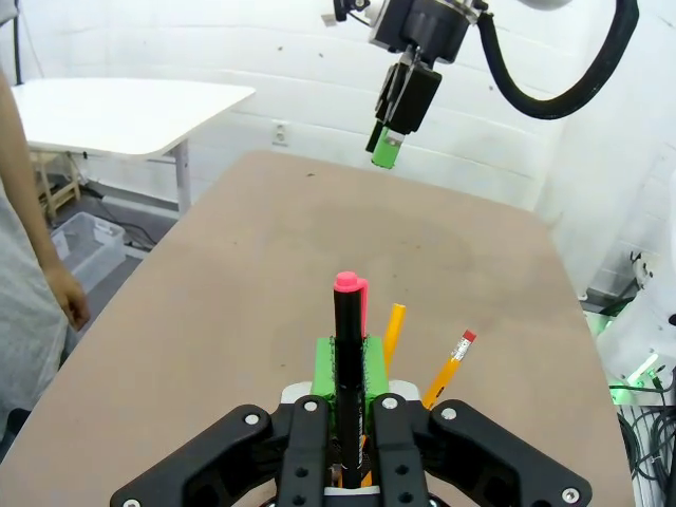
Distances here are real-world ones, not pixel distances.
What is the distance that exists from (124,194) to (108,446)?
2131 millimetres

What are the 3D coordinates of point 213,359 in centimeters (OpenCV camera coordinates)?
(-11.7, 9.6, 34.2)

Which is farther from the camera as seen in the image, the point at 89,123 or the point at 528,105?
the point at 89,123

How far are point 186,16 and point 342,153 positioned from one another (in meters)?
0.968

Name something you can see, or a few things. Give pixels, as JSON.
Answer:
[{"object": "orange pencils", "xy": [448, 369]}]

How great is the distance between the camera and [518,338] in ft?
1.363

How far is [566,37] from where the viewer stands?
44.52 inches

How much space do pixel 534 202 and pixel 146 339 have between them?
5.449ft

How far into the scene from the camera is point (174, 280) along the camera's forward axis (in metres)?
0.415

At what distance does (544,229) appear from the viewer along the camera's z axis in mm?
644

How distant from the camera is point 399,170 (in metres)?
1.616

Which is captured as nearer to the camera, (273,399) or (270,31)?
(273,399)

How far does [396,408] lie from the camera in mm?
102

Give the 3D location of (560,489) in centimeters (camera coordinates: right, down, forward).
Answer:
(5.0, 5.2, 6.4)

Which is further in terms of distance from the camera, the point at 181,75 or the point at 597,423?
the point at 181,75

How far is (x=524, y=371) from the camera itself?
1.240ft

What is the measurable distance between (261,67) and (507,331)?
1.489 meters

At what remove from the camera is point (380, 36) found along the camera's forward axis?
0.325 metres
